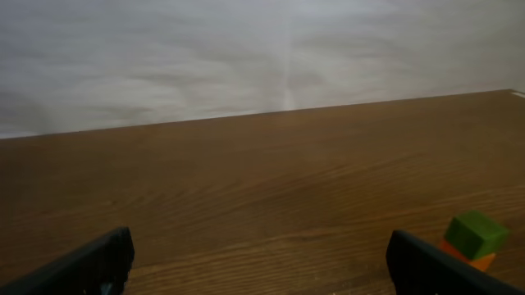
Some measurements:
Relative to the end effector, the green cube falls on the right.
From the viewpoint of this photo, the green cube is 22 centimetres away.
